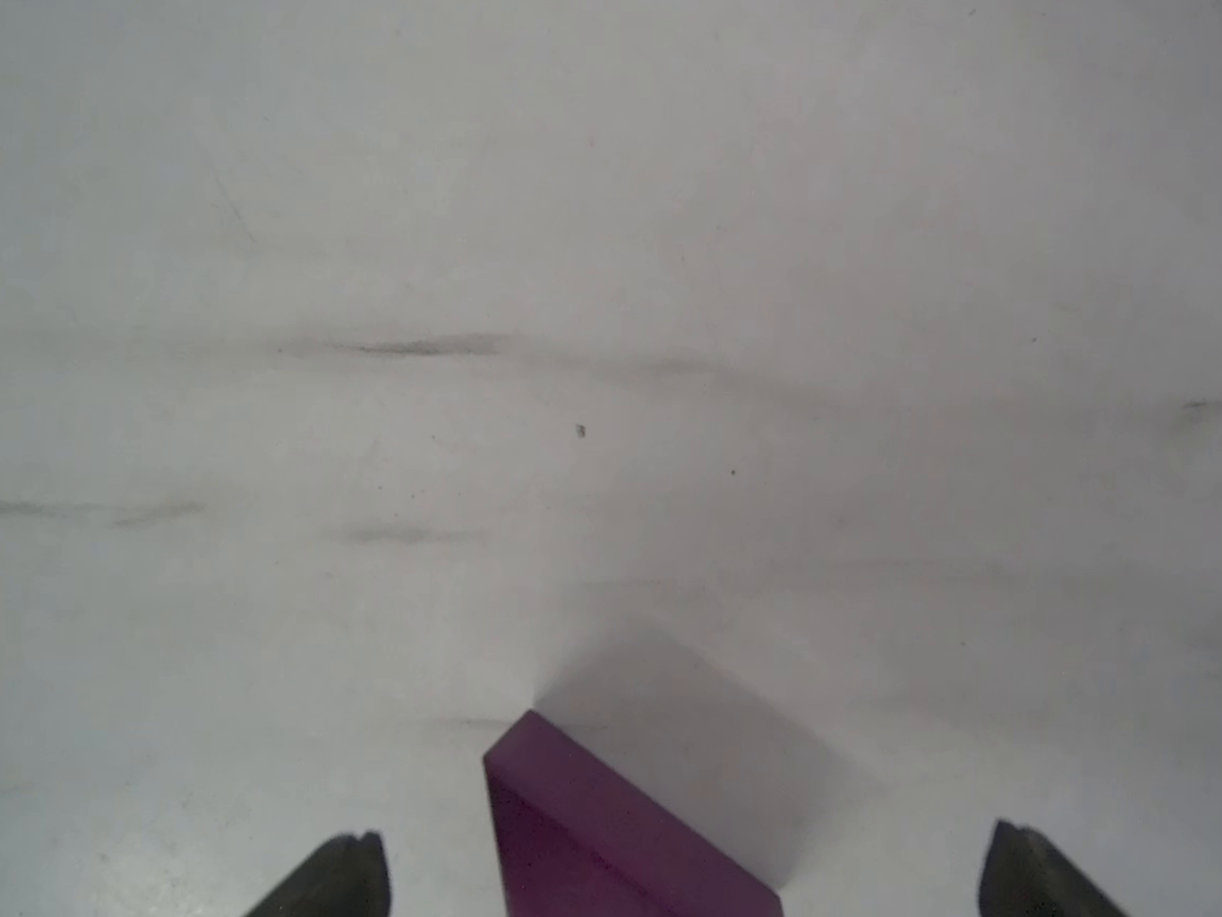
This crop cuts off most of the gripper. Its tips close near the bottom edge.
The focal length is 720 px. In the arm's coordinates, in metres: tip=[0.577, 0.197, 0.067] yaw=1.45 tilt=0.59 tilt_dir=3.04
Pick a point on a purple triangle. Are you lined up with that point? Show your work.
Purple triangle: pixel (623, 911)
Going straight down, the gripper lands at: (692, 777)
Offset right in the image ≈ -0.011 m
Offset up in the image ≈ -0.011 m
Image right, in the arm's axes = (cos(yaw), sin(yaw)) = (cos(1.45), sin(1.45)) = (0.121, 0.993)
Image up, in the arm's axes = (-sin(yaw), cos(yaw)) = (-0.993, 0.121)
Move = offset right × image right + offset up × image up = -0.011 × (0.121, 0.993) + (-0.011) × (-0.993, 0.121) = (0.010, -0.012) m
Goal = tip + move = (0.577, 0.197) + (0.010, -0.012) = (0.587, 0.185) m
Length of the move = √(0.010² + (-0.012)²) = 0.016 m
Lined up (within 0.02 m)? 0.016 < 0.02, so yes
